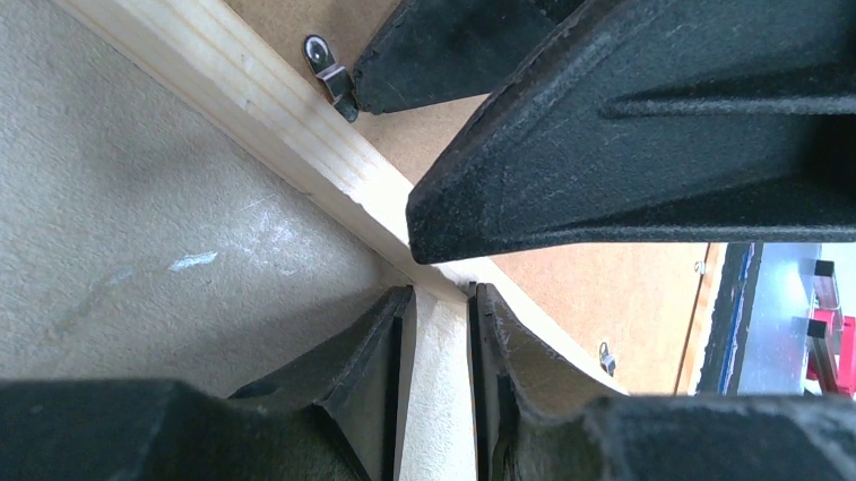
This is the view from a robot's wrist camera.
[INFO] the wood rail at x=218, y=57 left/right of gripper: left
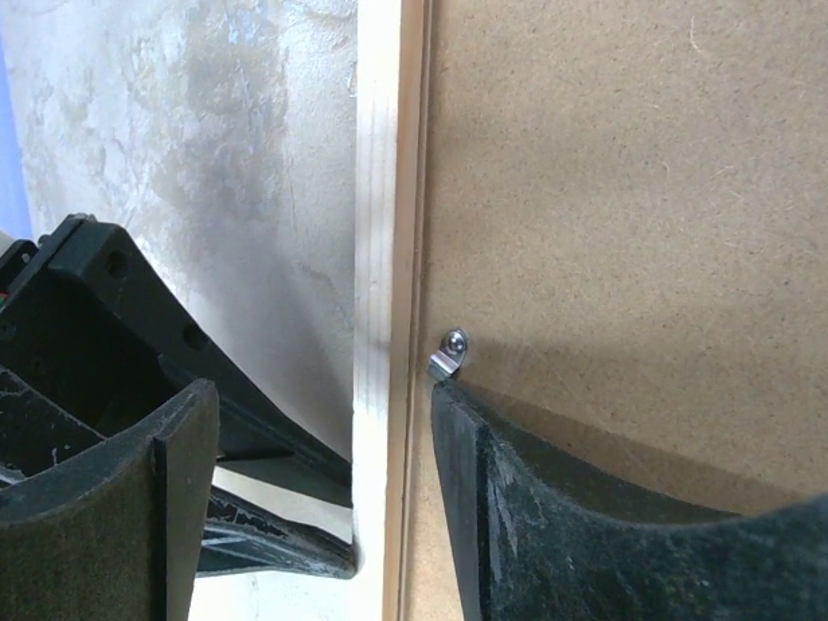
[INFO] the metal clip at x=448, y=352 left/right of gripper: right
